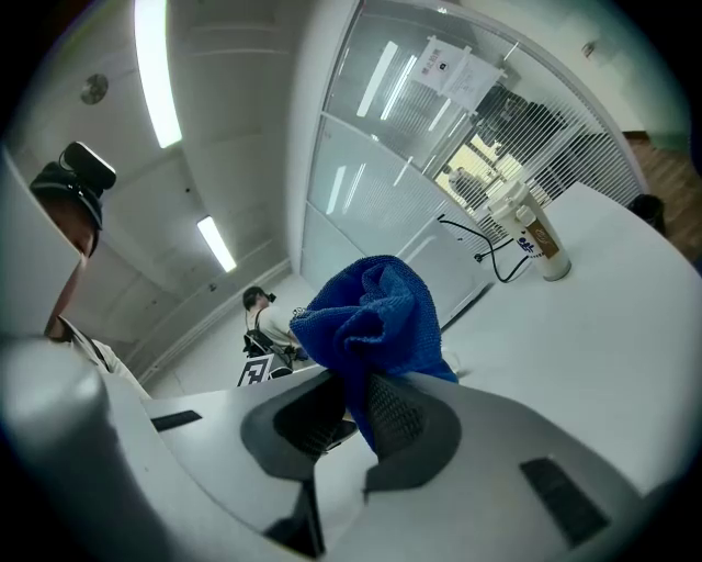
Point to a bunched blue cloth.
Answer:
(374,312)

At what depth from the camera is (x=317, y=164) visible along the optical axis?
1459 mm

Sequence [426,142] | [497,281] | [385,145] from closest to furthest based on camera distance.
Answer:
[497,281] → [426,142] → [385,145]

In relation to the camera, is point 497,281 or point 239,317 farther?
point 239,317

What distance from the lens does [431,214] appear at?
43.07 inches

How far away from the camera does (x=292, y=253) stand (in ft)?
10.220

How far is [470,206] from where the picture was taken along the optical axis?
2.969 feet

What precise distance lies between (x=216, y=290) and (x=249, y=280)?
28.18 inches

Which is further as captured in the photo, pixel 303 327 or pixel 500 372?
pixel 500 372

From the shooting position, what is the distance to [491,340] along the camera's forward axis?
0.260 m

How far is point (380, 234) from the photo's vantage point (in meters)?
1.518

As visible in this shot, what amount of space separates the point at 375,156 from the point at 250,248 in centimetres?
302.9

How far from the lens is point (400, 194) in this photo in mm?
1156

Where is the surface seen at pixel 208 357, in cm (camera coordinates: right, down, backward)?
(-282.4, 143.7, -241.0)

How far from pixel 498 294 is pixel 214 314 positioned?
3.910 meters

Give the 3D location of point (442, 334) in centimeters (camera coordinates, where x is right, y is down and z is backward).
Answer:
(24.8, 14.8, -43.3)

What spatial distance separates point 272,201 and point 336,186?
1544mm

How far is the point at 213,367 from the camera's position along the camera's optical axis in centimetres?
237.1
